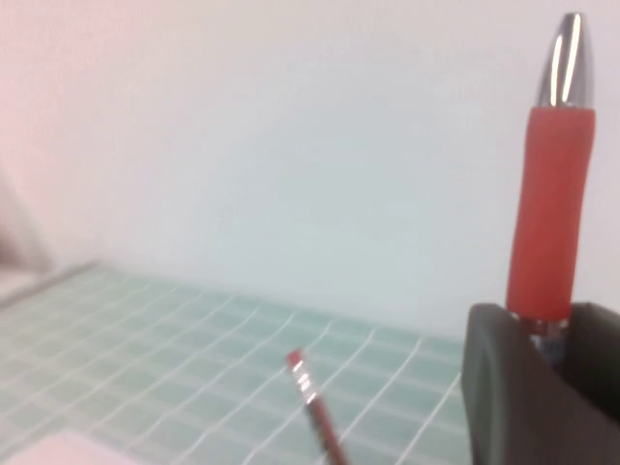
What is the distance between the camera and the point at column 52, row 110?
Approx. 767 mm.
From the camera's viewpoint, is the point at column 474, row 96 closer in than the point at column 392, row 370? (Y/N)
Y.
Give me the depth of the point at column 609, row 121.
Approx. 408 mm.
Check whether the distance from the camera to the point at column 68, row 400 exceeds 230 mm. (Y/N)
Y.
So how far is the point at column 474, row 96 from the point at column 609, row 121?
Approx. 97 mm.
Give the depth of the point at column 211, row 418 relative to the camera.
Approx. 494 mm.
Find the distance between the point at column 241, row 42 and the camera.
Approx. 557 mm.
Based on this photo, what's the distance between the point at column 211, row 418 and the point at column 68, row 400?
Approx. 154 mm.
